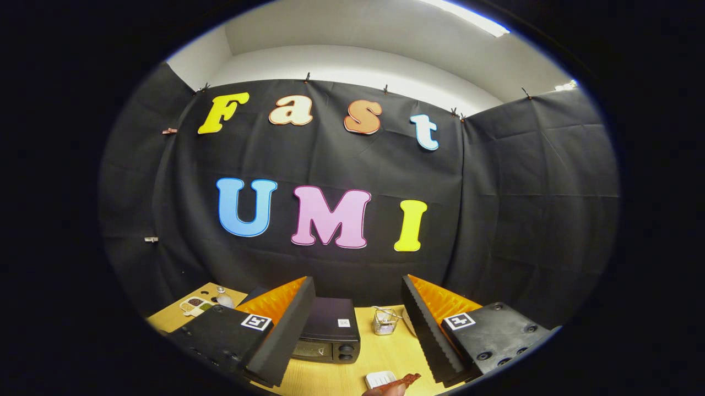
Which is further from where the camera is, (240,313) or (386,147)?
(386,147)

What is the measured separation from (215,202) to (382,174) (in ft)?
2.85

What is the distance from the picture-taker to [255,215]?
0.75m

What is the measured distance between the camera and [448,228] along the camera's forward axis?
92.3 centimetres

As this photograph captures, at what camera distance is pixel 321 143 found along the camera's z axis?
0.82 metres

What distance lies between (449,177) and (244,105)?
1315 millimetres

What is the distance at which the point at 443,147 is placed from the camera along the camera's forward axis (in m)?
0.96

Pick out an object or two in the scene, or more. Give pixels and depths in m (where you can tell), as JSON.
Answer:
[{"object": "wooden table", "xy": [379, 352]}, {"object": "black toaster oven", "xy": [330, 336], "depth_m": 0.296}, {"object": "small bottle", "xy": [224, 299]}, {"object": "divided white tray", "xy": [196, 304]}, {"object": "small wire basket", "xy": [384, 321]}, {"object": "small white dish", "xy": [379, 379]}]

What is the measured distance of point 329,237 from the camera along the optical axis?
0.80m

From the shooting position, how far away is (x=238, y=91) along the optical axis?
2.348 ft

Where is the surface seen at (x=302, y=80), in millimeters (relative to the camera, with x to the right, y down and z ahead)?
(-340, -885, 806)

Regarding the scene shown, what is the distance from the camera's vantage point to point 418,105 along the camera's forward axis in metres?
0.96

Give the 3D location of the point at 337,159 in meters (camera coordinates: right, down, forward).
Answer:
(-0.095, -0.252, 0.828)

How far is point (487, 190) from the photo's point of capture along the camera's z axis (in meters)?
0.81

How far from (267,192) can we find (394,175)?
2.047 feet

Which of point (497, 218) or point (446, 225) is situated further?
point (446, 225)

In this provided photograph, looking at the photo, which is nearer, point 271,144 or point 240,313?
point 240,313

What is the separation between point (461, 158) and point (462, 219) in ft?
1.49
